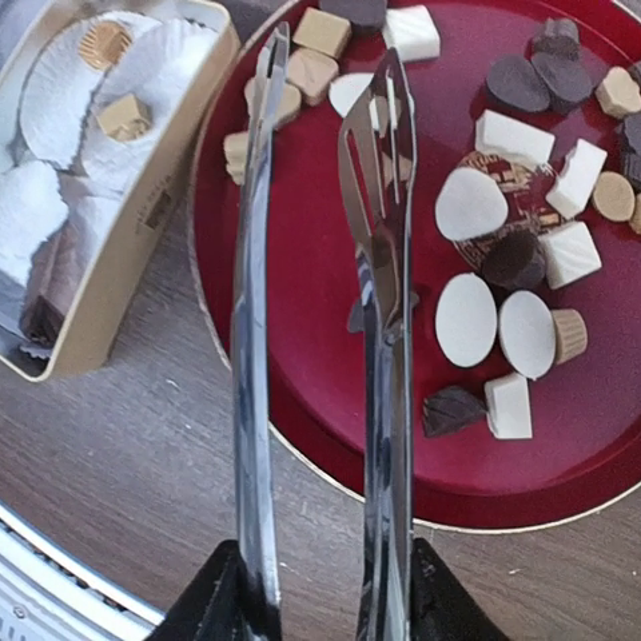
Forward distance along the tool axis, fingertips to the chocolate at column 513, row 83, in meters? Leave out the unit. 0.153
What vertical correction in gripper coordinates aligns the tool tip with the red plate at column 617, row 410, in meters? 0.039 down
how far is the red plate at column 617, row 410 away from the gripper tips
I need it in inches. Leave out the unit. 7.5
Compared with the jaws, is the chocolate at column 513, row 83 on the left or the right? right
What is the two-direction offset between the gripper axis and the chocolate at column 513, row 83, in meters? 0.093 right and 0.116 up
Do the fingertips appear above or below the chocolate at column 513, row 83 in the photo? below
